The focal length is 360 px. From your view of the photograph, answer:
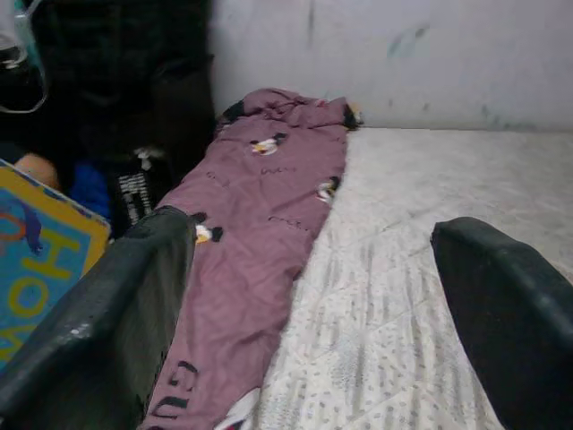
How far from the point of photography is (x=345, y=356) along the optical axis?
1.705ft

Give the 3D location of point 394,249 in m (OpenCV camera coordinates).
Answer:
(0.210, 0.077, 0.716)

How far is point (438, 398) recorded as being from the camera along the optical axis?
1.500ft

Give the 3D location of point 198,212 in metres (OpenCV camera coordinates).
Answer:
(-0.209, 0.006, 0.851)

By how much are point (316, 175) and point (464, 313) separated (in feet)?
2.827

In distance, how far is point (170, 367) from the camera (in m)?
0.494

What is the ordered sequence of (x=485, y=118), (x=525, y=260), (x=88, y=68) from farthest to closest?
1. (x=485, y=118)
2. (x=88, y=68)
3. (x=525, y=260)

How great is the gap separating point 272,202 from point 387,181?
1.063ft

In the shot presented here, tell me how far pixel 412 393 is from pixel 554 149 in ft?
3.128

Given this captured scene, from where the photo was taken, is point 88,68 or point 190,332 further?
point 88,68

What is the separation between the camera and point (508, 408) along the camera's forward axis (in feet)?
0.234

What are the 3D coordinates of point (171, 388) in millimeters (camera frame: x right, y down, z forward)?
(-150, 229, 467)

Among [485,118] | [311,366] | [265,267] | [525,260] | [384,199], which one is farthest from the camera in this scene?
[485,118]

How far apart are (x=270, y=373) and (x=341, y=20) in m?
1.104

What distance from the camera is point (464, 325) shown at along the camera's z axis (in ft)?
0.284

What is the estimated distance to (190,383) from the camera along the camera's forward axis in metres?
0.469

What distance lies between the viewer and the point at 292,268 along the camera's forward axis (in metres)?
0.653

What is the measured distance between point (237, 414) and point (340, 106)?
1005 millimetres

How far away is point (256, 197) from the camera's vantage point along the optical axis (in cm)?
86.9

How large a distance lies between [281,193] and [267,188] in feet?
0.169

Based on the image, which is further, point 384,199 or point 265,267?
point 384,199

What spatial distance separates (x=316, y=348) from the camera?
53.3cm

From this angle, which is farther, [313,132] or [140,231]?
[313,132]
